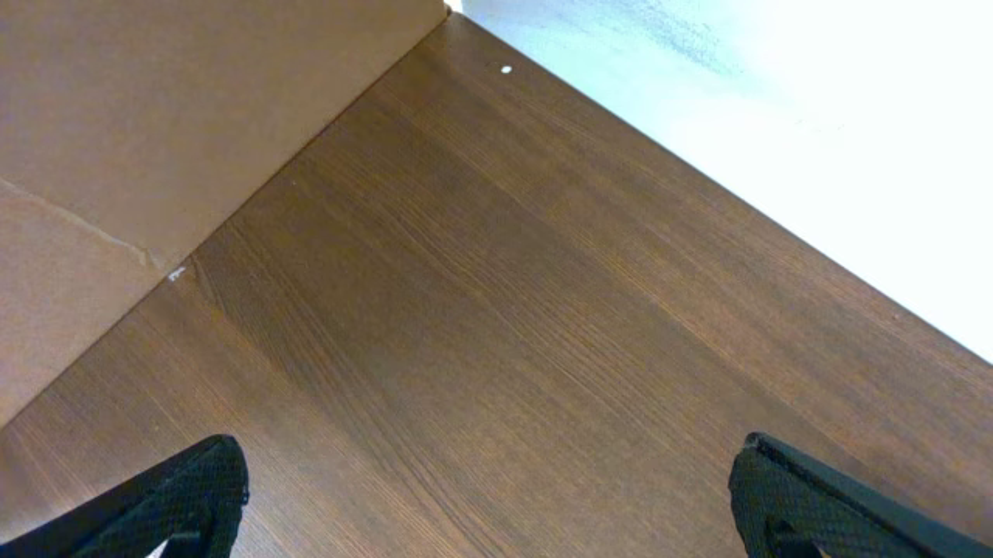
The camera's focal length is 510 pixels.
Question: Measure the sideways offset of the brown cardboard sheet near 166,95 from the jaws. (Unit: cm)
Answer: About 26.1 cm left, I think.

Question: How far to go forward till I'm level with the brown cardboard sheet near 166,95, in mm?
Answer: 344 mm along the approach axis.

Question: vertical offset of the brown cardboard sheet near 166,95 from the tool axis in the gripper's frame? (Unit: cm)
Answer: It's 3.1 cm up.

